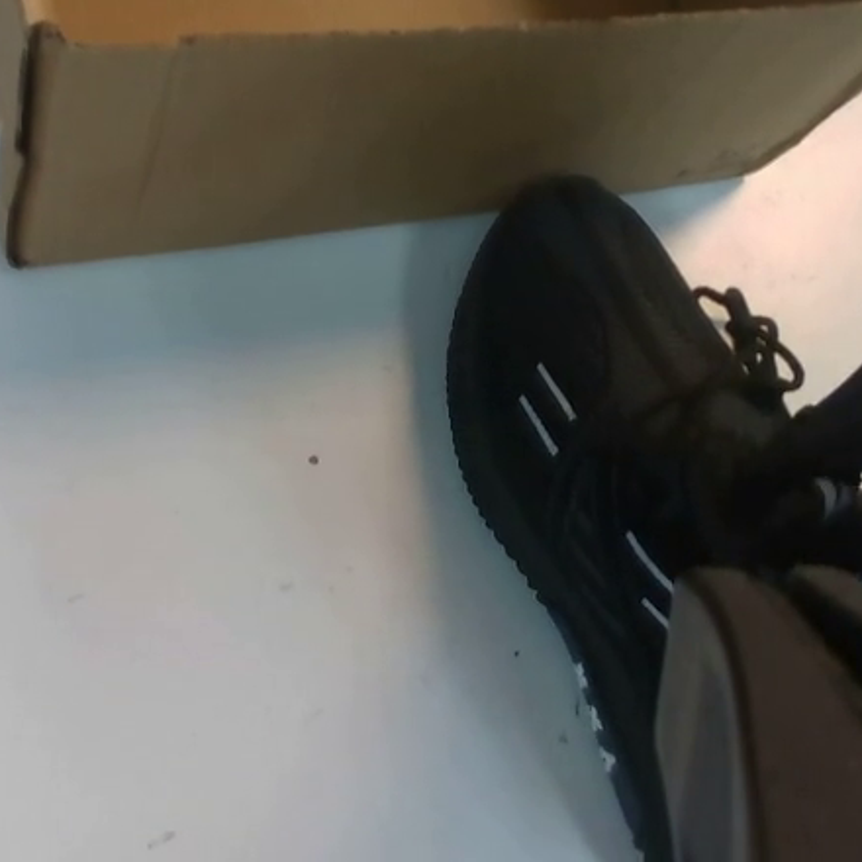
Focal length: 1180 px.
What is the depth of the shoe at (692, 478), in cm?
38.0
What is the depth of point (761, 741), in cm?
7.8
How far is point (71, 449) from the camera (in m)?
0.385
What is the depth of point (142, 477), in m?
0.388
